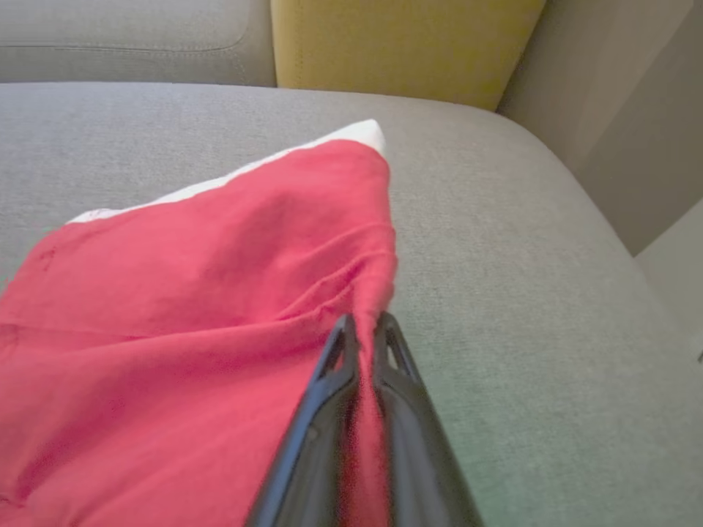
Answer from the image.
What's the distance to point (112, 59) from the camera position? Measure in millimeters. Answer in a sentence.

From the lens, point (112, 59) is about 468 millimeters away.

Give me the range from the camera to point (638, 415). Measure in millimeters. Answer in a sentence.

The camera is separated from point (638, 415) by 197 millimeters.

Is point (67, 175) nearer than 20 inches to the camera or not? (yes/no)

Yes.

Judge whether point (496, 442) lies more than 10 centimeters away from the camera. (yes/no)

Yes.

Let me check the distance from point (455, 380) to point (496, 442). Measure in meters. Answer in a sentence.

Going straight from point (455, 380) to point (496, 442) covers 0.037 meters.

